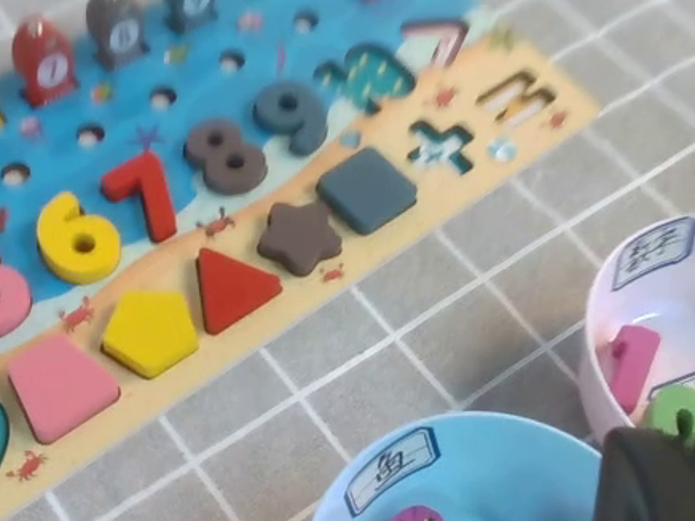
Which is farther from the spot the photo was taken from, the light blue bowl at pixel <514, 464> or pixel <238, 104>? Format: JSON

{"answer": "pixel <238, 104>"}

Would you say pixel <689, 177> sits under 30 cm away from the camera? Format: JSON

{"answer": false}

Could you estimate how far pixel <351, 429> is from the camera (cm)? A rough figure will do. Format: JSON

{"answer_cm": 36}

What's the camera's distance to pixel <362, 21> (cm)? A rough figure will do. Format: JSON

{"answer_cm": 49}

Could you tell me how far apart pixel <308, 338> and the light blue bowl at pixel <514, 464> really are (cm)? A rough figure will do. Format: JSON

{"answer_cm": 10}

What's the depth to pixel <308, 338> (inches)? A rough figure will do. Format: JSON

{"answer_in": 15}

